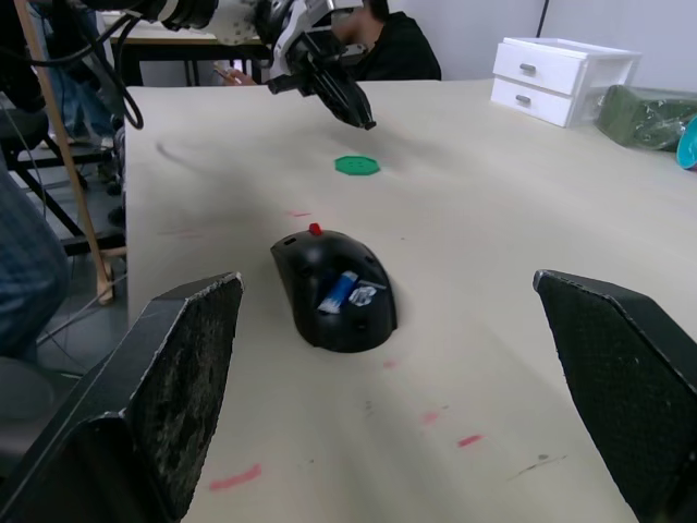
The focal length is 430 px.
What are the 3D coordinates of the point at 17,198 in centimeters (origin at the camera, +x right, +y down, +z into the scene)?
(-45.8, -8.1, 59.2)

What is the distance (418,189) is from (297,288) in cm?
21.5

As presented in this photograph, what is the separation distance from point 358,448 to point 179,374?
0.134m

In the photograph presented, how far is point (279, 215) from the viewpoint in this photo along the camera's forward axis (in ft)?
1.152

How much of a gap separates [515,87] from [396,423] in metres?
0.689

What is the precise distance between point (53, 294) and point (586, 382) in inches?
31.35

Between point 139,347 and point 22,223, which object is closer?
point 139,347

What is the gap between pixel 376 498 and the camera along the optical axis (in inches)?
6.46

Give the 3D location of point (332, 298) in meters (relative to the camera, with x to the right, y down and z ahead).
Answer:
(-0.008, 0.022, 0.230)

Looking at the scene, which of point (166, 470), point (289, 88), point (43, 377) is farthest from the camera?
point (289, 88)

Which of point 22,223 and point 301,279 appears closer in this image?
point 301,279

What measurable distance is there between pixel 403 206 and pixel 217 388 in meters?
0.313

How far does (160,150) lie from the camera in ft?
1.488

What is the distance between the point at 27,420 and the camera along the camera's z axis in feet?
1.048

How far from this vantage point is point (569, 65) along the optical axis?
623mm

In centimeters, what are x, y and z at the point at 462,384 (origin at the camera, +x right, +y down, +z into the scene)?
(5.8, 6.4, 21.5)

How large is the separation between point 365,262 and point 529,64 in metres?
0.604

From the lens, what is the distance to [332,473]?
172 mm

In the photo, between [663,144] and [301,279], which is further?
[663,144]

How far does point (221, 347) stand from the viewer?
0.087 m

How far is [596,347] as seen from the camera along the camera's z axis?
0.259ft

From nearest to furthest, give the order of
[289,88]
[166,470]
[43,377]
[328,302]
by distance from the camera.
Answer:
[166,470] → [328,302] → [43,377] → [289,88]

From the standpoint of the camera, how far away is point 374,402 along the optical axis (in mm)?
203
